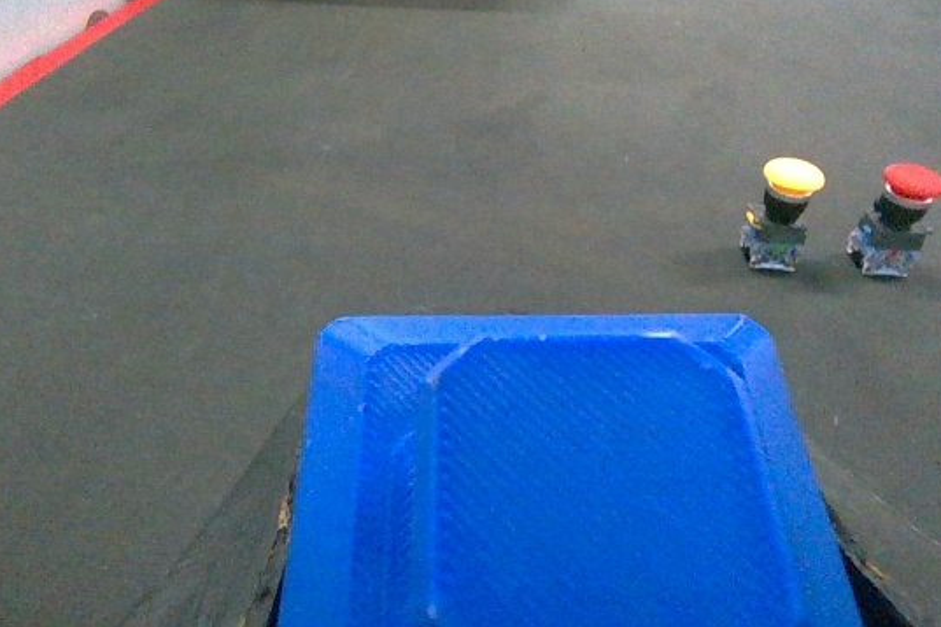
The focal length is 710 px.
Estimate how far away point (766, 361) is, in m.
0.072
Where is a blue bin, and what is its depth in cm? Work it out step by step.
Pixel: (516, 472)
Edges: (300, 472), (812, 472)
Size in pixels = 812 - 300 = 512 px
Physical size ~ 4.8 cm
Depth = focal length * physical size / size in pixels = 710 * 4.8 / 512 = 6.7 cm
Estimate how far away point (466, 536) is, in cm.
6.0
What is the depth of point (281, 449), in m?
0.071
